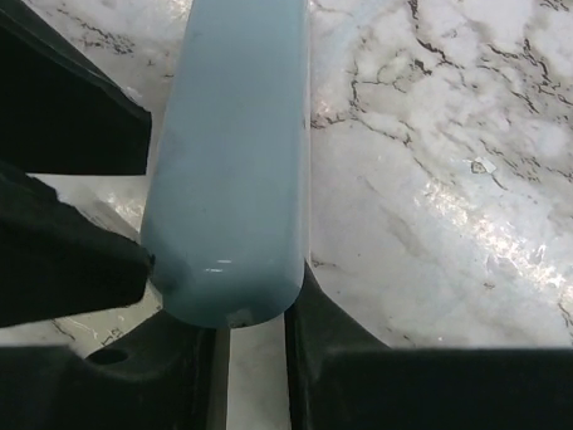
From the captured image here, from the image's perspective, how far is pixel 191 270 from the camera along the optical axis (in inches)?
3.19

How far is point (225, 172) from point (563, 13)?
13.1 centimetres

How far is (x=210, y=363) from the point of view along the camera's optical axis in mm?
88

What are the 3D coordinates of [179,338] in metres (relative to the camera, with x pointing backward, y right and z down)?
(-0.085, -0.018, 0.021)

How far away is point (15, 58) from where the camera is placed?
0.206ft

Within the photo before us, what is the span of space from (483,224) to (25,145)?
13.5 centimetres

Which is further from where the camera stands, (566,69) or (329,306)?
(566,69)

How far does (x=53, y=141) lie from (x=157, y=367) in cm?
3.8

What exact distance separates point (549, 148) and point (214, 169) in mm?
119

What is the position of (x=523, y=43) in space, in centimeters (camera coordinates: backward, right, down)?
(-15.6, 7.6, -5.5)

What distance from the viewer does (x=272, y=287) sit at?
3.23 inches

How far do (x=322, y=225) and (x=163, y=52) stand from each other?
0.080 meters

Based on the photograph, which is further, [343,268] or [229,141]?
[343,268]

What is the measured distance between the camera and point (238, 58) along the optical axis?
0.338ft

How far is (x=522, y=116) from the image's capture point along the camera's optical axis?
6.18 inches

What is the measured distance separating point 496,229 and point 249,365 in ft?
0.306

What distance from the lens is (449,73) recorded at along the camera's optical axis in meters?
0.158

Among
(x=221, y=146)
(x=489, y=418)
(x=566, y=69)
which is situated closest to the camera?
(x=489, y=418)

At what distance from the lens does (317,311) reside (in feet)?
0.322

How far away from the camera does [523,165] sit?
158mm

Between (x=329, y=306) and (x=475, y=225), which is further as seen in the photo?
(x=475, y=225)

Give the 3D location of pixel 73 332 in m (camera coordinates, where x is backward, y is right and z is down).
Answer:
(-0.173, -0.075, 0.041)

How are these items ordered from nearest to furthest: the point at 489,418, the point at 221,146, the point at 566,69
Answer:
the point at 489,418 < the point at 221,146 < the point at 566,69
